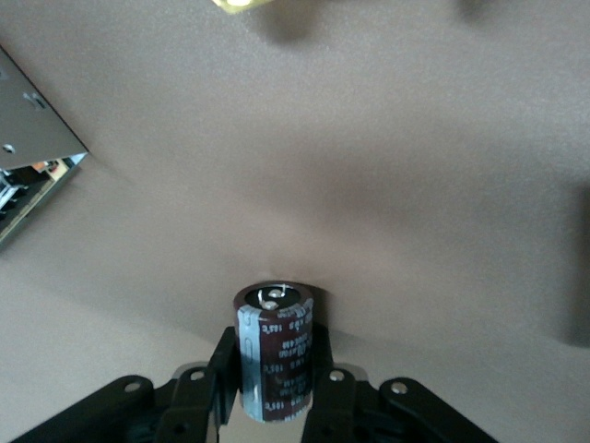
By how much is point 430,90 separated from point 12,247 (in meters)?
0.201

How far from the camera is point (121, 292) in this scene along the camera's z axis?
0.171 metres

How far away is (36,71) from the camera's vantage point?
140mm

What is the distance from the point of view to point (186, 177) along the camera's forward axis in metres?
0.143

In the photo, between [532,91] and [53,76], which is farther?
[53,76]

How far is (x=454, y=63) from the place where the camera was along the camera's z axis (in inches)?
4.35

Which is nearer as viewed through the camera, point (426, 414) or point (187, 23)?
point (426, 414)

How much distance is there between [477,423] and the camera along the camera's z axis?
15.6cm

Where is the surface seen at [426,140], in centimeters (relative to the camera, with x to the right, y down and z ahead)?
(4.3, -2.9, 12.0)

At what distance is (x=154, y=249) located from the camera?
0.518ft

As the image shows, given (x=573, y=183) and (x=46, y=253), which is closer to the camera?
(x=573, y=183)

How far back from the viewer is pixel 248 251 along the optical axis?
149 millimetres

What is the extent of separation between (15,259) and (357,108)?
18.0 cm

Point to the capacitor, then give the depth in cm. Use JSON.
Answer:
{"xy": [275, 350], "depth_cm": 12.7}

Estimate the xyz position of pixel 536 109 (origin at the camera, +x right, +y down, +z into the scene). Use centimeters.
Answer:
(7.4, -3.6, 11.0)

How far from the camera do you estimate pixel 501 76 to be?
10.9 centimetres

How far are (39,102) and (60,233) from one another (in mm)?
59

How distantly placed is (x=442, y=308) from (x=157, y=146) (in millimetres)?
129
